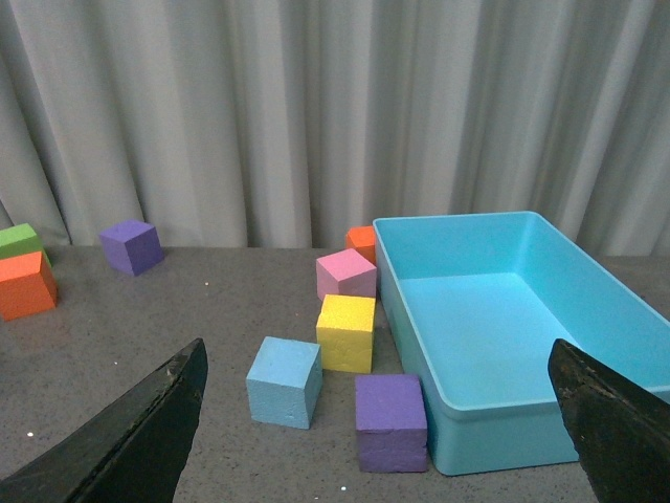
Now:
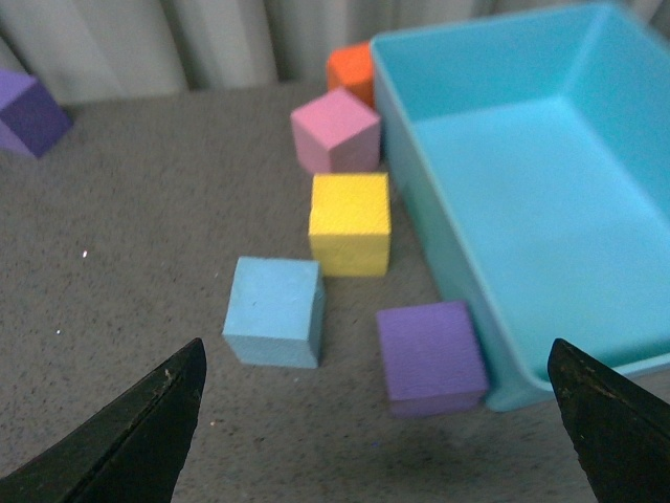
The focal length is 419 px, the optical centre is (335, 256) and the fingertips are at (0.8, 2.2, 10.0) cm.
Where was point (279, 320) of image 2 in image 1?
[286, 374]
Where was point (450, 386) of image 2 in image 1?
[401, 424]
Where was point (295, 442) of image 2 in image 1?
[282, 480]
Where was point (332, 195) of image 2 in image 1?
[336, 305]
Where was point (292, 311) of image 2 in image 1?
[296, 371]
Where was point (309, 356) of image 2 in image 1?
[303, 412]
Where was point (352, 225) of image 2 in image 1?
[346, 324]
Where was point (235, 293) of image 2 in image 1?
[259, 356]
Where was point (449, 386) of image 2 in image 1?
[400, 424]
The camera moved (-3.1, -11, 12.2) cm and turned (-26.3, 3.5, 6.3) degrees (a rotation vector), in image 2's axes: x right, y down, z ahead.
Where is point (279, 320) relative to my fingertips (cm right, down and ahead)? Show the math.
Match in image 1: (286, 374)
Lens distortion: small
With the camera's turn undone = (286, 374) rotated by (26.3, -3.5, -6.3) degrees = (263, 184)
Parallax in y = 184 - 320 = -136 px
Pixels from centre = 184 - 256 = -72 px
Depth = (focal length * move down - pixels from centre * move ahead) / parallax = (419 * (-11) - (-72) * 12.2) / (-136) = (-4609 - (-878.4)) / (-136) = -3730.6 / (-136) = 27.4 cm
Right of the camera = (x - centre x) * depth / focal length = (279 - 335) * 27.4 / 419 = -3.7 cm
Down from the camera = (y - centre y) * depth / focal length = (320 - 256) * 27.4 / 419 = 4.2 cm
Offset = (right, down, depth) - fingertips = (-3.7, 4.2, 27.4) - (0.8, 2.2, 10.0) = (-4.5, 2.0, 17.4) cm
Is that point where the fingertips would close? no
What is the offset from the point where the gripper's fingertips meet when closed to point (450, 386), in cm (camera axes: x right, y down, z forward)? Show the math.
Match in image 1: (401, 424)
Lens distortion: small
With the camera's turn undone = (401, 424) rotated by (26.3, -3.5, -6.3) degrees = (378, 217)
Parallax in y = 217 - 386 = -169 px
Pixels from centre = 217 - 256 = -39 px
Depth = (focal length * move down - pixels from centre * move ahead) / parallax = (419 * (-11) - (-39) * 12.2) / (-169) = (-4609 - (-475.8)) / (-169) = -4133.2 / (-169) = 24.5 cm
Right of the camera = (x - centre x) * depth / focal length = (450 - 335) * 24.5 / 419 = 6.7 cm
Down from the camera = (y - centre y) * depth / focal length = (386 - 256) * 24.5 / 419 = 7.6 cm
Offset = (right, down, depth) - fingertips = (6.7, 7.6, 24.5) - (0.8, 2.2, 10.0) = (5.9, 5.4, 14.5) cm
Is that point where the fingertips would close? no
